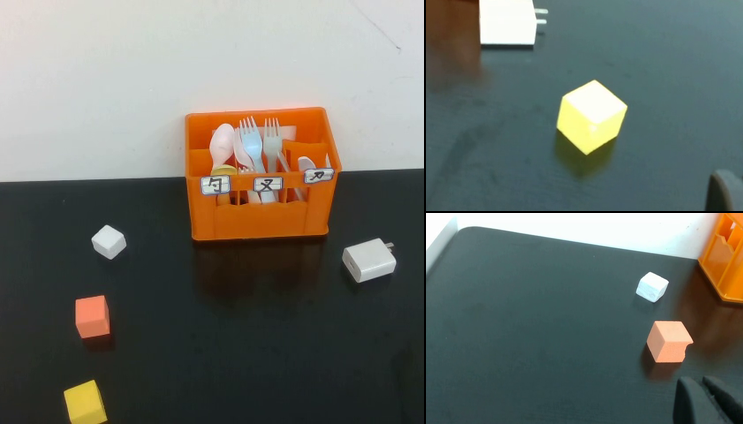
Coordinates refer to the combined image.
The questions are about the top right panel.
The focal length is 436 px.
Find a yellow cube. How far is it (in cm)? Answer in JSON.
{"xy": [590, 116], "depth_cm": 32.4}
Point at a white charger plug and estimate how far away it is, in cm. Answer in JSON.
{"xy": [508, 21], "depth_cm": 41.0}
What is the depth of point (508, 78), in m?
0.39
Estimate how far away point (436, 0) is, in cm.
45.2
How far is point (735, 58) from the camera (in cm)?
47.1
